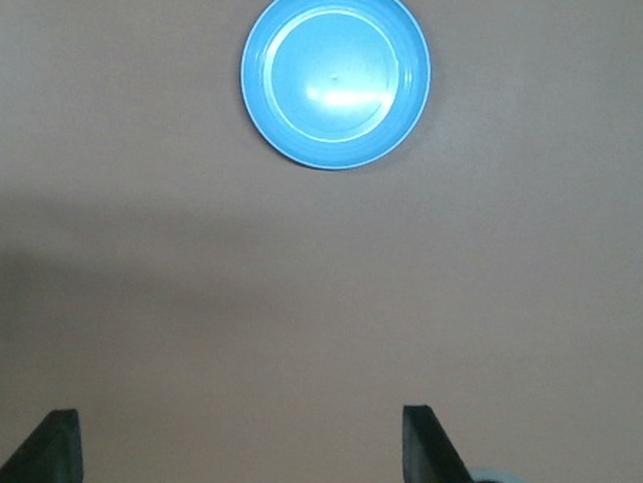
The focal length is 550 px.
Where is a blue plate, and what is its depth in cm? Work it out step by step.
Location: (337, 57)
Edge pixels: (268, 140), (403, 5)
Apparent size = √((403 − 268)² + (140 − 5)²) = 191 px
Real size ≈ 19.8 cm
Depth = focal length × real size ÷ apparent size = 550 × 19.8 ÷ 191 = 57.0 cm
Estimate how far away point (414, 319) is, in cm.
61.8
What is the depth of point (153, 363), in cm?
63.6
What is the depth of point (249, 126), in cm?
60.3
